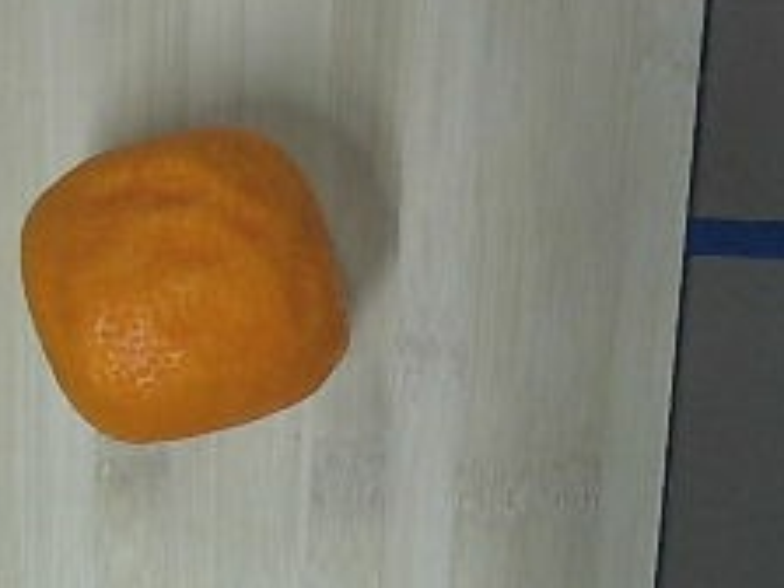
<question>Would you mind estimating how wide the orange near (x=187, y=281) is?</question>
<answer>6.9 centimetres</answer>
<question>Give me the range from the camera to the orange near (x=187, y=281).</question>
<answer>35.1 centimetres</answer>
